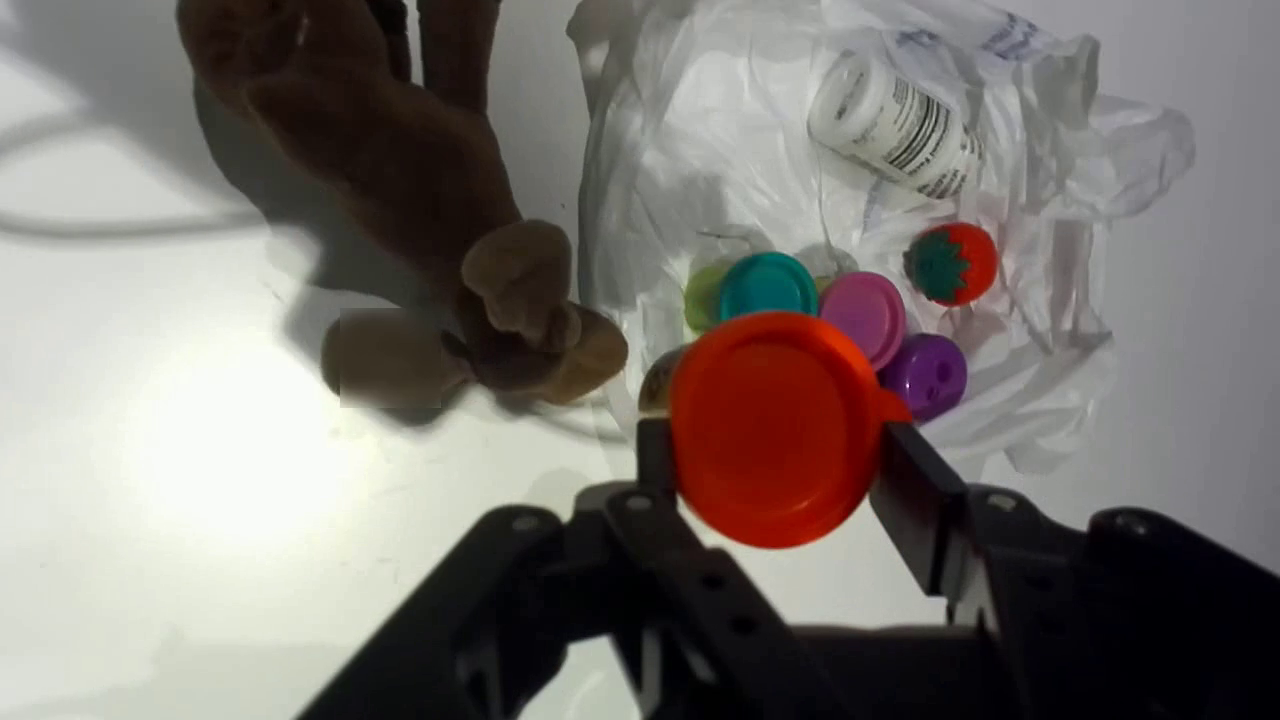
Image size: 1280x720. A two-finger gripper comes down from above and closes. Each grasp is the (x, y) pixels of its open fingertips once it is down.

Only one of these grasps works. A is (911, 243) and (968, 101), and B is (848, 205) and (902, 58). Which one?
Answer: B

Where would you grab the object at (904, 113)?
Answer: [[847, 202], [913, 71]]

